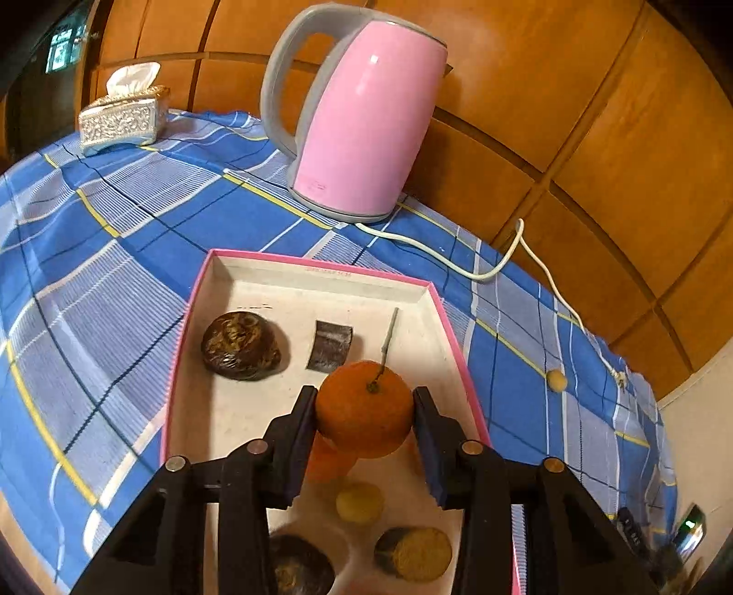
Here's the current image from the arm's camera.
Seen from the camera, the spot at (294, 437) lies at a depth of 79 mm.
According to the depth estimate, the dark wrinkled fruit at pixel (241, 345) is 149 mm from the camera.
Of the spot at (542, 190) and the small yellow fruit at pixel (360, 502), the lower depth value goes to the small yellow fruit at pixel (360, 502).
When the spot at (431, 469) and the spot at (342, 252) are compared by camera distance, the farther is the spot at (342, 252).
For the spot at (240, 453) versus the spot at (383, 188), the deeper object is the spot at (383, 188).
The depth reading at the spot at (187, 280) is 194 mm.
